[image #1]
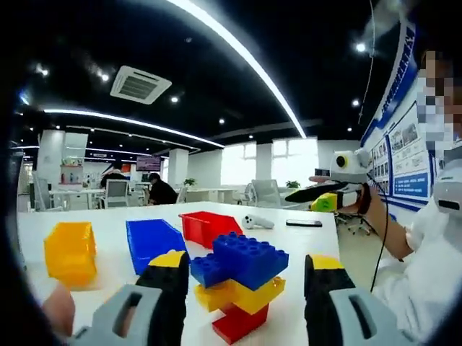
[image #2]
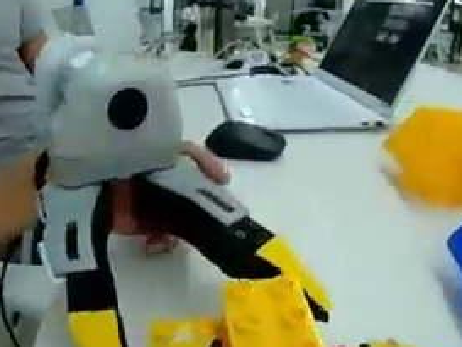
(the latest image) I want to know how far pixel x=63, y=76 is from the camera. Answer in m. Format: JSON {"value_m": 0.17}
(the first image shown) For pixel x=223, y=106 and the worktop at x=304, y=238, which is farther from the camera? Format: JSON {"value": "pixel x=223, y=106"}
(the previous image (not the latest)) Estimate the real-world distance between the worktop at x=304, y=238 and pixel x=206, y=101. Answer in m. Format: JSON {"value_m": 3.22}
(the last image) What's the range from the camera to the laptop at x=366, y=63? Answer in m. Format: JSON {"value_m": 0.61}
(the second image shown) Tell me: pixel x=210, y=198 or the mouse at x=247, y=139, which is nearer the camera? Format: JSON {"value": "pixel x=210, y=198"}
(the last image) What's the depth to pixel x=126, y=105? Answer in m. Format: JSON {"value_m": 0.18}
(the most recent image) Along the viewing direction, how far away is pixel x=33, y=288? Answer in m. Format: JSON {"value_m": 0.32}
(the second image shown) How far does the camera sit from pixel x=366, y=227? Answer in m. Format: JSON {"value_m": 0.30}
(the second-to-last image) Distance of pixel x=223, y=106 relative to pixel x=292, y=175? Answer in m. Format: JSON {"value_m": 2.84}
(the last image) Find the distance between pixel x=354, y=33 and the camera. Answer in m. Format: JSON {"value_m": 0.69}
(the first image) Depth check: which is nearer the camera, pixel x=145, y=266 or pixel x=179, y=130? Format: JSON {"value": "pixel x=145, y=266"}
